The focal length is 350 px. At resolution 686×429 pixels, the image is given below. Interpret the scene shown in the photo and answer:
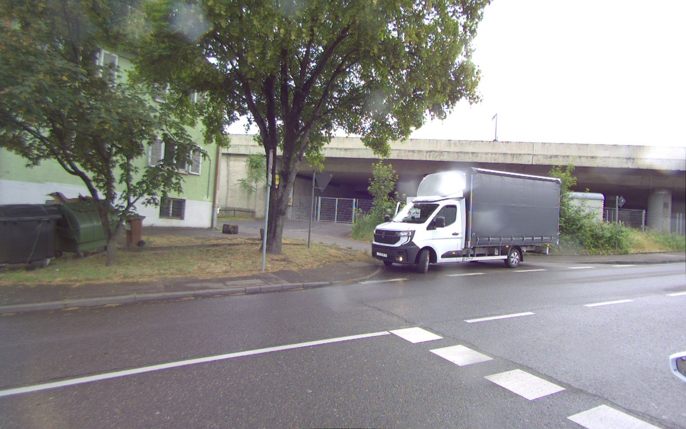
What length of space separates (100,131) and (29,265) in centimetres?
360

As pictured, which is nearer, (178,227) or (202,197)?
(178,227)

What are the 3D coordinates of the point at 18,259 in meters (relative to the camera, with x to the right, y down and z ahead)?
(-7.23, 0.90, 7.77)

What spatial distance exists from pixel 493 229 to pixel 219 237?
994 centimetres

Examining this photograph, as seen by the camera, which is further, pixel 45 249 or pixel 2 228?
pixel 45 249

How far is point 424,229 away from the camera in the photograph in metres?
10.6

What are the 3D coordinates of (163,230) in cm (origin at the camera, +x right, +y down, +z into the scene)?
(-744, 50, 1434)

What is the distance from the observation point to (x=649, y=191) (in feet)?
101

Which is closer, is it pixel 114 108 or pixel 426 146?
pixel 114 108

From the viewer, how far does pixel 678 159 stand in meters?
27.1

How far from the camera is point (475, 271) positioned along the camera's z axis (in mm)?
10446

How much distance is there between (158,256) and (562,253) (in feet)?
56.2

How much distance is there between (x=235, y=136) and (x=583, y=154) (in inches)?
1161

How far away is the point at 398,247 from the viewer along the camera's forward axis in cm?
1054

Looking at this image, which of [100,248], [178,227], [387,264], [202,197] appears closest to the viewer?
[100,248]

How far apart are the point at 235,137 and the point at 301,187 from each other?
8.54 m

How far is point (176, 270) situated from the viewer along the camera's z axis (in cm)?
865

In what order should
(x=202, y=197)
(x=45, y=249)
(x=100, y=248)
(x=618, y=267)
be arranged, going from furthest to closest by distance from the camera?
(x=202, y=197), (x=618, y=267), (x=100, y=248), (x=45, y=249)

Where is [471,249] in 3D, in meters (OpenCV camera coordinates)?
(4.21, 1.03, 11.74)

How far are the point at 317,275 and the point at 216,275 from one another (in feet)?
8.03

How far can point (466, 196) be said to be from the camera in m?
11.3

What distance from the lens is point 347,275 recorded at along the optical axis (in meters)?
9.34

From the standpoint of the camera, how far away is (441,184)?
454 inches
